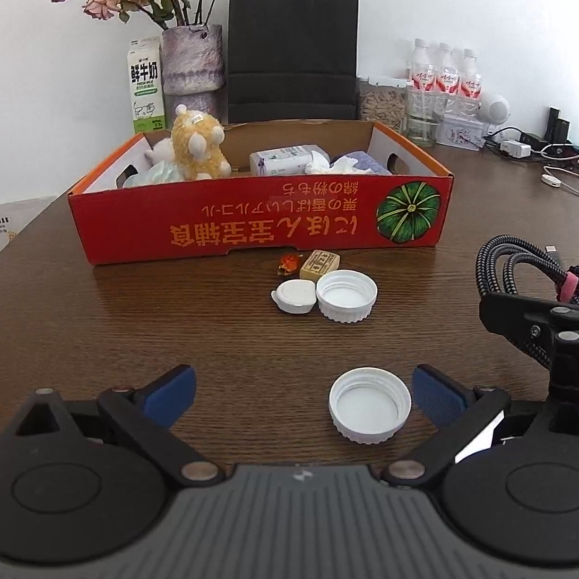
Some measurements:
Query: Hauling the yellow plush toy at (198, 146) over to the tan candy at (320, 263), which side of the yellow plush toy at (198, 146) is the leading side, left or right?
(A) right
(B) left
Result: A
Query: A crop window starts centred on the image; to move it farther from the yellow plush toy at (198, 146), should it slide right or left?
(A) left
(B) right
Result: B
